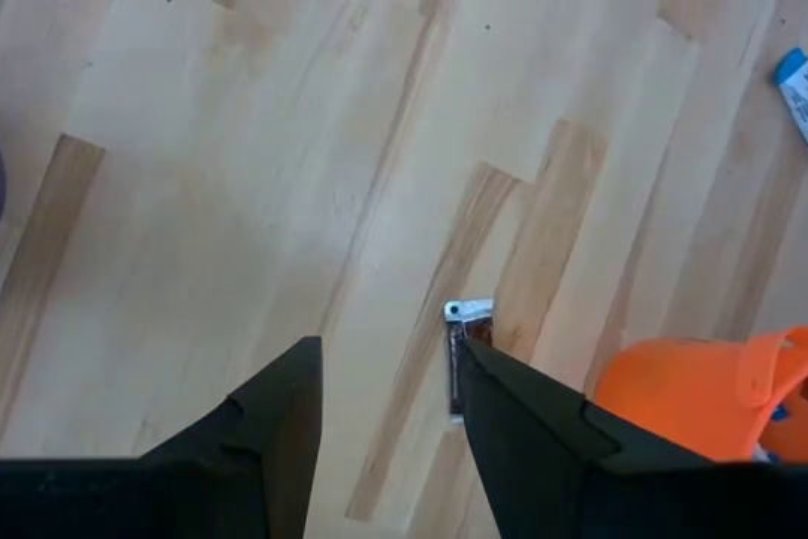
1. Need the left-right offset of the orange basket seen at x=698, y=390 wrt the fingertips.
17.6 centimetres right
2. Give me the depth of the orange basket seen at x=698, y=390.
~25.6 centimetres
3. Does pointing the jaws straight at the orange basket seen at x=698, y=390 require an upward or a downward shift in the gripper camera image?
down
